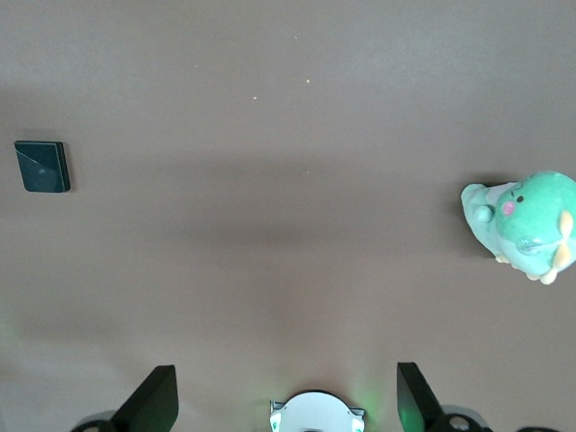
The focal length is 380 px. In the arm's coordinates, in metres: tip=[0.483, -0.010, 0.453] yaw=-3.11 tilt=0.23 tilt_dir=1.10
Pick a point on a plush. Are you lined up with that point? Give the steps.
Plush: at (534, 222)
Going straight down, the gripper lands at: (334, 181)
Error right in the image ~ 0.234 m
Error up in the image ~ -0.012 m
Image right, in the arm's axes = (cos(yaw), sin(yaw)) = (cos(-3.11), sin(-3.11)) = (-1.000, -0.032)
Image up, in the arm's axes = (-sin(yaw), cos(yaw)) = (0.032, -1.000)
Move = error right * image right + error up * image up = 0.234 * (-1.000, -0.032) + (-0.012) * (0.032, -1.000) = (-0.234, 0.005) m
Goal = tip + move = (0.483, -0.010) + (-0.234, 0.005) = (0.249, -0.005) m
Distance to move = sqrt((-0.234)**2 + 0.005**2) = 0.234 m
Lined up (within 0.02 m)? 0.234 >= 0.02, so no
